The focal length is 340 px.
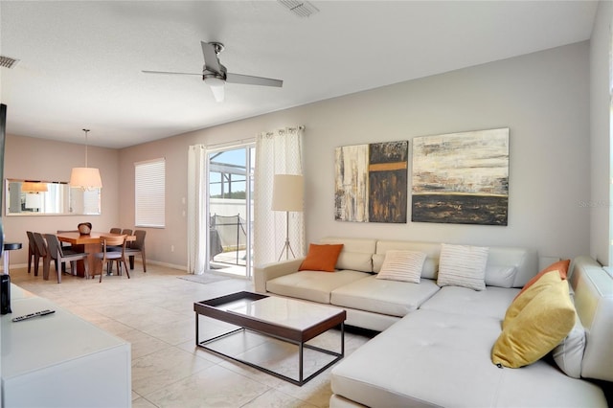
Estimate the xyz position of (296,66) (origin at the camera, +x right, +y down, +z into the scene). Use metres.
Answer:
(-0.11, -1.46, 3.64)

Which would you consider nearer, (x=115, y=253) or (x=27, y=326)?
(x=27, y=326)

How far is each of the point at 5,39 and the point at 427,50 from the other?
380 cm

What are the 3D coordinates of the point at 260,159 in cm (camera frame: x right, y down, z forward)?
(-72, -69, 534)

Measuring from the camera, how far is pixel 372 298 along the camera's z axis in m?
3.00

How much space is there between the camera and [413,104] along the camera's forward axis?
3.98 meters

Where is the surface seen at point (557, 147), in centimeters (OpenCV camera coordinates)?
(232, -52, 316)

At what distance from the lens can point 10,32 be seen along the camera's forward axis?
289cm

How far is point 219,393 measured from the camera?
7.41ft

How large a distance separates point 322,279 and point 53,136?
22.1 ft

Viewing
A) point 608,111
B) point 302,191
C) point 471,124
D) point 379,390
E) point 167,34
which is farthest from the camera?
point 302,191

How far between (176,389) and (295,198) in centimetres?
263

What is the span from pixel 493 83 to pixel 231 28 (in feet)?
8.55

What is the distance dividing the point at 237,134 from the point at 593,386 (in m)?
5.37

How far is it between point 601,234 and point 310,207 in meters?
3.17

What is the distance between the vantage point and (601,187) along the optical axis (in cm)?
250

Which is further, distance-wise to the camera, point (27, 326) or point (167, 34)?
point (167, 34)

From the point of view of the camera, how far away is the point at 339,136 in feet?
15.1

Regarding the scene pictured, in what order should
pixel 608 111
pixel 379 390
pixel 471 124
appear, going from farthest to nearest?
pixel 471 124 → pixel 608 111 → pixel 379 390

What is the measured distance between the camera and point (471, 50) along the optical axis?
10.6ft

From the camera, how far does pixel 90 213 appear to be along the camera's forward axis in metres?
8.05

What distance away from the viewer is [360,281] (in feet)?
11.5

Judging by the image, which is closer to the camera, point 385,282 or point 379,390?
point 379,390
